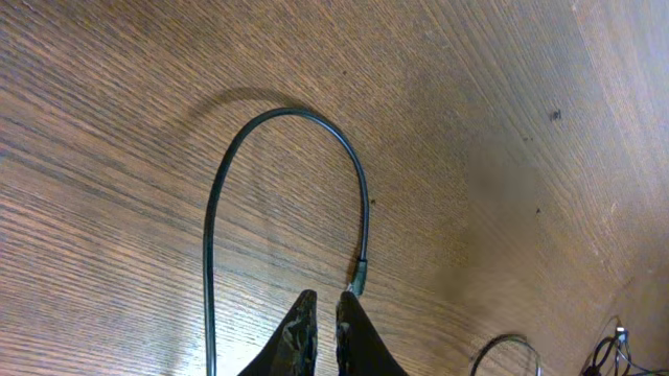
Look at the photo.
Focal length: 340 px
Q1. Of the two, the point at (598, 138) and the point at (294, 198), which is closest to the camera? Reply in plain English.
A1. I'd say the point at (294, 198).

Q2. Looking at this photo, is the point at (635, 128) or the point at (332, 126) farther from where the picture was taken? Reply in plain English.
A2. The point at (635, 128), by depth.

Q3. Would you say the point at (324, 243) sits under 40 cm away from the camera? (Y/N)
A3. Y

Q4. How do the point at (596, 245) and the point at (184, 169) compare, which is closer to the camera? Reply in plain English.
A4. The point at (184, 169) is nearer the lens.

